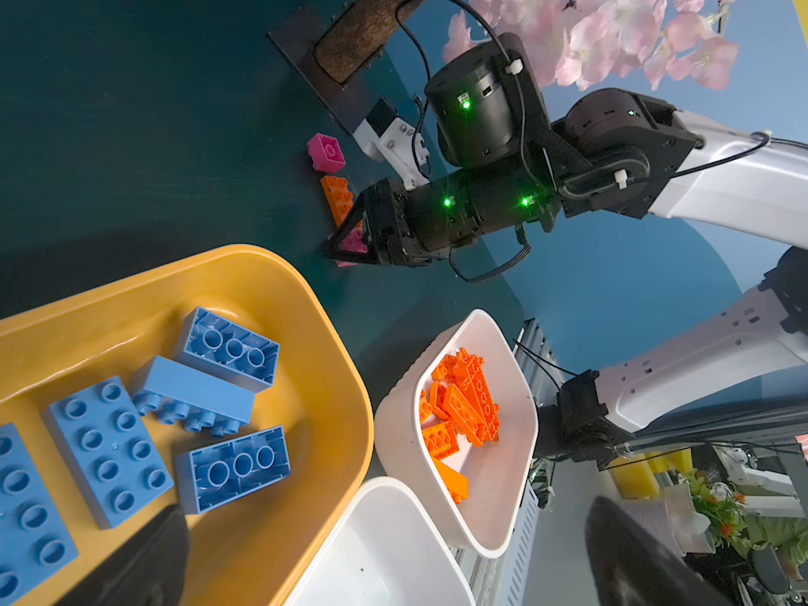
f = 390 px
An arm moving in from the image's right side grabs the first object it reaches horizontally. Which is it, the orange brick at (439, 436) or the blue brick at (104, 443)?

The orange brick.

Using clock directions with 12 straight ahead, is the blue brick at (104, 443) nearer 3 o'clock or 9 o'clock for someone behind the camera facing the same way?

9 o'clock.

If the camera may only move in a straight line, which of the orange brick at (439, 436) or the light-blue plastic brick at (225, 470) is the shorter trip to bump?

The light-blue plastic brick.

If the gripper always grabs whichever remaining object is closest to the camera, would it grab the blue brick at (104, 443) earlier than the orange brick at (439, 436)?

Yes.

To find the light-blue plastic brick at (225, 470) in a copy of this photo rotated 180 degrees, should you look on the right or left?

Right.

If you cut the picture in two and binned the half without the light-blue plastic brick at (225, 470), which half, left or right, did you bin?

Right.

